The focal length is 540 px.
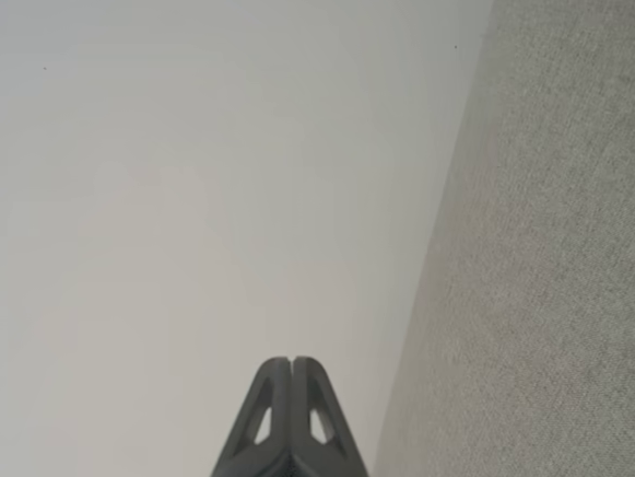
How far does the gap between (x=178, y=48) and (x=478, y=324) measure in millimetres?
439

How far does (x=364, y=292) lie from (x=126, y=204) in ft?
1.02

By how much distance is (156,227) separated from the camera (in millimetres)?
633

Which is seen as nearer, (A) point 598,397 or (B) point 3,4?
(A) point 598,397

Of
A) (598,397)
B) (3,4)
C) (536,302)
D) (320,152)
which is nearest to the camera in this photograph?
(598,397)

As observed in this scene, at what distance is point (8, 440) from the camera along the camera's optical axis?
2.065 feet

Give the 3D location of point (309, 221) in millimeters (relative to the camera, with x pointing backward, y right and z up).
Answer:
(-655, -10, 20)

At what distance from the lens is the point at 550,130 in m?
0.24

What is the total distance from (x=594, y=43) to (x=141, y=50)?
0.47 m

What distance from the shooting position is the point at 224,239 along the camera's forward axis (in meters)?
0.65

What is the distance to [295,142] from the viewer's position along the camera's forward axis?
2.039 feet

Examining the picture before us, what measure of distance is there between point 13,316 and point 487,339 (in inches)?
21.16

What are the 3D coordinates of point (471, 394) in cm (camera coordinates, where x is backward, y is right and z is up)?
(-28.0, 8.1, -8.2)

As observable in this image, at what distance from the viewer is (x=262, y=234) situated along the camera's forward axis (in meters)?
0.65

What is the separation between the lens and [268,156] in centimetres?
62.3

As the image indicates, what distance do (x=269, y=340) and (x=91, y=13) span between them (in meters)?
0.42

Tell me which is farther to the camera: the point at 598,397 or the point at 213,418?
the point at 213,418

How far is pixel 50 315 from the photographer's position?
0.60 meters

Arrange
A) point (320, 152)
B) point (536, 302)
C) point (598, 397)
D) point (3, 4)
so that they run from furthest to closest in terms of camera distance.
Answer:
1. point (320, 152)
2. point (3, 4)
3. point (536, 302)
4. point (598, 397)

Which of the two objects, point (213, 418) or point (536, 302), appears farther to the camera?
point (213, 418)

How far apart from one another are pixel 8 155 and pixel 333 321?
16.49 inches

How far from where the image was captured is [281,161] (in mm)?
627

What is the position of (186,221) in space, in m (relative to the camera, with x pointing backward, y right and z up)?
(-0.636, -0.155, 0.020)
